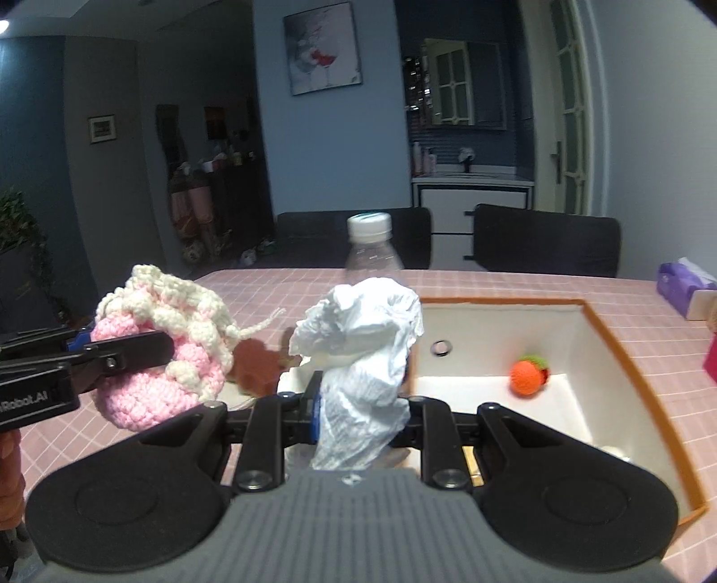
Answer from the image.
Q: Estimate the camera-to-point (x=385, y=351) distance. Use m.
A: 0.098 meters
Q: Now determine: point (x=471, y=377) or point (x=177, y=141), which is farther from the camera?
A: point (x=177, y=141)
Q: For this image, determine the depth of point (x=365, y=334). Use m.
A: 0.100 meters
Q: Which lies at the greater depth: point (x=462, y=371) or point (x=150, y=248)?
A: point (x=150, y=248)
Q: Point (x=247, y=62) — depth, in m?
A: 3.085 meters
